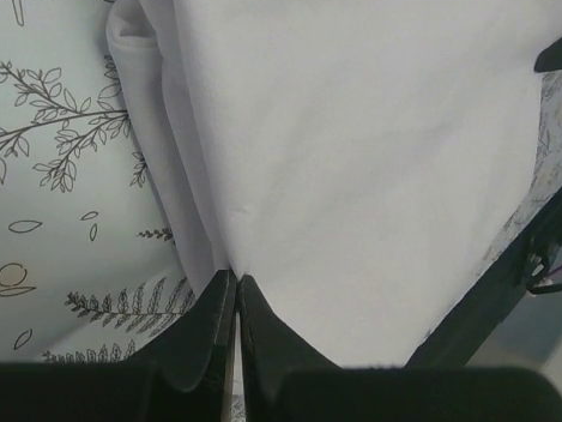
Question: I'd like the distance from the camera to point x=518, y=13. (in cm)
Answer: 22.7 centimeters

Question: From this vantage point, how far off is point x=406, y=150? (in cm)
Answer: 19.7 centimeters

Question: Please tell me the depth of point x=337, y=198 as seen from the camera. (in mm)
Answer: 172 millimeters

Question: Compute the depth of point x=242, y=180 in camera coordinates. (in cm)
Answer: 13.5 centimeters

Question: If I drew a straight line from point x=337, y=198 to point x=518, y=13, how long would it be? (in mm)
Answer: 135 millimeters

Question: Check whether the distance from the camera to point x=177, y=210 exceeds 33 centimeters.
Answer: no

